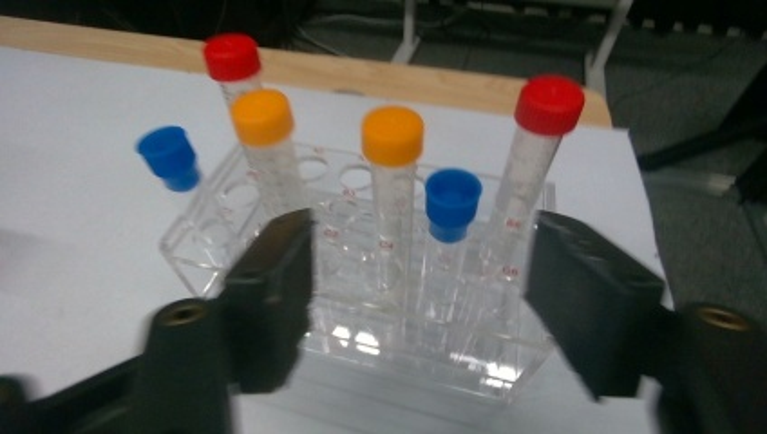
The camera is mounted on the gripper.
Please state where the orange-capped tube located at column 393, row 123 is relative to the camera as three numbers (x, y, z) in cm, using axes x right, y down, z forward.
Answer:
(0.3, -3.0, 12.7)
